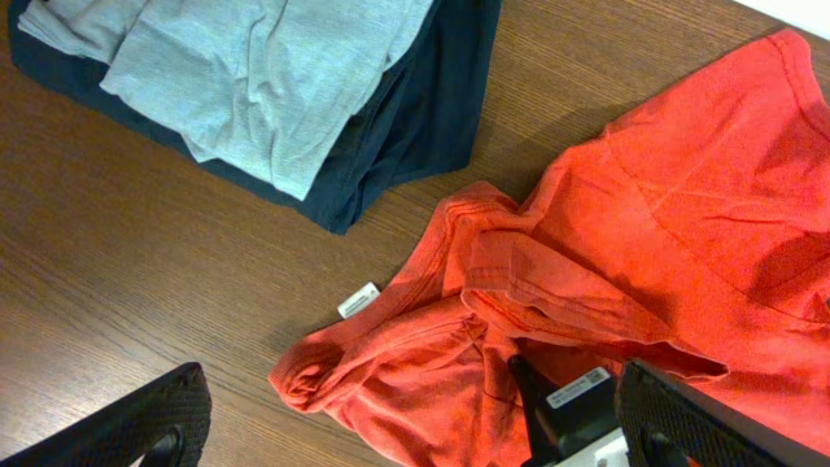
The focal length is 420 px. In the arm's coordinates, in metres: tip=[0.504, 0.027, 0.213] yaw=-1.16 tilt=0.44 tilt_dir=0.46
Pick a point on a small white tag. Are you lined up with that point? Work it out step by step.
Small white tag: at (367, 293)
Going straight down, the gripper lands at: (423, 275)
Gap right in the picture ≈ -0.041 m
Gap up in the picture ≈ -0.015 m
Picture right, in the arm's axes = (cos(yaw), sin(yaw)) = (cos(-1.16), sin(-1.16)) = (0.399, -0.917)
Picture up, in the arm's axes = (-sin(yaw), cos(yaw)) = (0.917, 0.399)
Move = gap right × picture right + gap up × picture up = -0.041 × (0.399, -0.917) + (-0.015) × (0.917, 0.399) = (-0.030, 0.032) m
Goal = tip + move = (0.504, 0.027) + (-0.030, 0.032) = (0.474, 0.059) m
Length of the move = √((-0.030)² + 0.032²) = 0.044 m
Lined up (within 0.02 m)? 0.044 ≥ 0.02, so no
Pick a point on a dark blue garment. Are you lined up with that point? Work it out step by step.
Dark blue garment: at (405, 142)
Going straight down, the gripper lands at: (423, 275)
Gap right in the picture ≈ -0.013 m
Gap up in the picture ≈ 0.093 m
Picture right, in the arm's axes = (cos(yaw), sin(yaw)) = (cos(-1.16), sin(-1.16)) = (0.399, -0.917)
Picture up, in the arm's axes = (-sin(yaw), cos(yaw)) = (0.917, 0.399)
Move = gap right × picture right + gap up × picture up = -0.013 × (0.399, -0.917) + 0.093 × (0.917, 0.399) = (0.080, 0.049) m
Goal = tip + move = (0.504, 0.027) + (0.080, 0.049) = (0.584, 0.076) m
Length of the move = √(0.080² + 0.049²) = 0.094 m
Lined up (within 0.02 m)? 0.094 ≥ 0.02, so no
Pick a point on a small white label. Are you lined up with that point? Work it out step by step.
Small white label: at (598, 375)
Going straight down, the gripper lands at: (423, 275)
Gap right in the picture ≈ 0.083 m
Gap up in the picture ≈ -0.033 m
Picture right, in the arm's axes = (cos(yaw), sin(yaw)) = (cos(-1.16), sin(-1.16)) = (0.399, -0.917)
Picture up, in the arm's axes = (-sin(yaw), cos(yaw)) = (0.917, 0.399)
Move = gap right × picture right + gap up × picture up = 0.083 × (0.399, -0.917) + (-0.033) × (0.917, 0.399) = (0.003, -0.089) m
Goal = tip + move = (0.504, 0.027) + (0.003, -0.089) = (0.507, -0.062) m
Length of the move = √(0.003² + (-0.089)²) = 0.089 m
Lined up (within 0.02 m)? 0.089 ≥ 0.02, so no
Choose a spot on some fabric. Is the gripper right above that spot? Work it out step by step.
Fabric: at (254, 83)
Going straight down, the gripper lands at: (423, 275)
Gap right in the picture ≈ -0.097 m
Gap up in the picture ≈ 0.116 m
Picture right, in the arm's axes = (cos(yaw), sin(yaw)) = (cos(-1.16), sin(-1.16)) = (0.399, -0.917)
Picture up, in the arm's axes = (-sin(yaw), cos(yaw)) = (0.917, 0.399)
Move = gap right × picture right + gap up × picture up = -0.097 × (0.399, -0.917) + 0.116 × (0.917, 0.399) = (0.068, 0.135) m
Goal = tip + move = (0.504, 0.027) + (0.068, 0.135) = (0.572, 0.162) m
Length of the move = √(0.068² + 0.135²) = 0.151 m
Lined up (within 0.02 m)? 0.151 ≥ 0.02, so no
